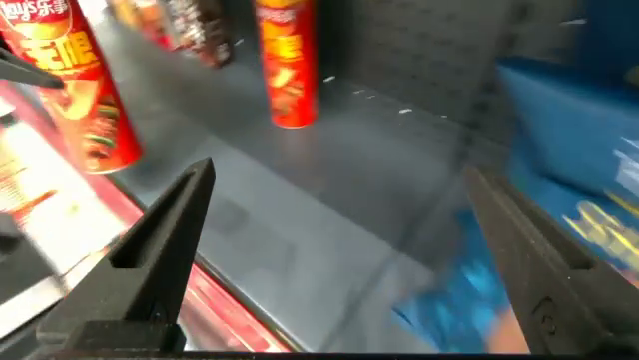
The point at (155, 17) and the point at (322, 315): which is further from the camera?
The point at (155, 17).

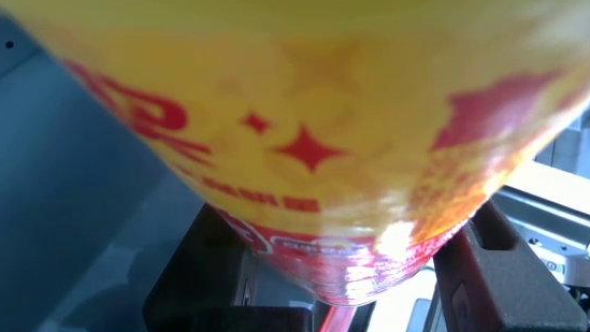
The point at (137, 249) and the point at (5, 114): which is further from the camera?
The point at (5, 114).

